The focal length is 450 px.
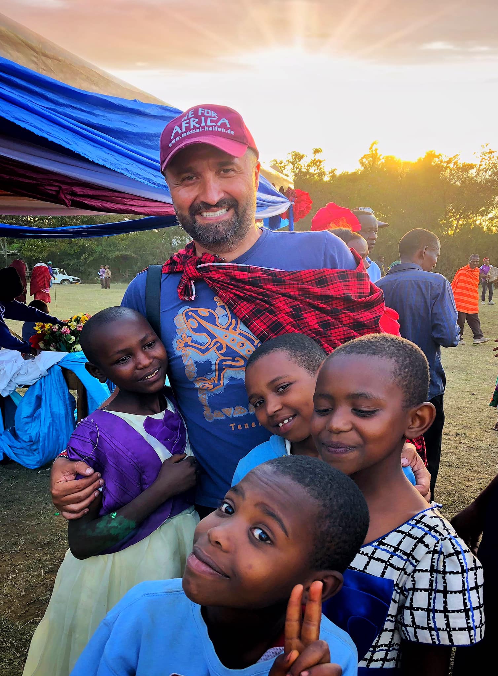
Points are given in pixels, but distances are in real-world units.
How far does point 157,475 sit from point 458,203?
2884 cm

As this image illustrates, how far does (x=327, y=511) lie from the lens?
81cm

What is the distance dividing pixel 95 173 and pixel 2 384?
7.73 feet

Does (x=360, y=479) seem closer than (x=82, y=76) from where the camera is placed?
Yes

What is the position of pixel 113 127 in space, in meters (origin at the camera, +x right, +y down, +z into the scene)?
(-0.90, -1.40, 3.00)

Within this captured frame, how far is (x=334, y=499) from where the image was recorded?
32.6 inches

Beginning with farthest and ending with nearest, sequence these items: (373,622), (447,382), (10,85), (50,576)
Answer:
(447,382) → (50,576) → (10,85) → (373,622)

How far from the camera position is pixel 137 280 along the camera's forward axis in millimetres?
1790

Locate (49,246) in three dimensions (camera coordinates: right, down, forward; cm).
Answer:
(-968, -445, 2191)

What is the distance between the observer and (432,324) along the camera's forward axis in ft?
11.5

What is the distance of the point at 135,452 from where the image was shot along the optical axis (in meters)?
1.53

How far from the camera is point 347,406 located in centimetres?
109

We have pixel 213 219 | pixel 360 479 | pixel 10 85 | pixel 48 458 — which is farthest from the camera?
pixel 48 458

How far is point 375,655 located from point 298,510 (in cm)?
58

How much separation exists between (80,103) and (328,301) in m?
2.32

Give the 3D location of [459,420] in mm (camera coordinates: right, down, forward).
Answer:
(2536, 991, 5426)

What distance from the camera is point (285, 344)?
144 cm

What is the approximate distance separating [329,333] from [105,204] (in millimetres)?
3225

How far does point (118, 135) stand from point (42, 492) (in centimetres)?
295

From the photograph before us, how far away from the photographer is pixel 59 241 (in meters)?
21.2

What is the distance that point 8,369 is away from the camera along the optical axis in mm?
4172

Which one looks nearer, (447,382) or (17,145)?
(17,145)

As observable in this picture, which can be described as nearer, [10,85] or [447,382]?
[10,85]
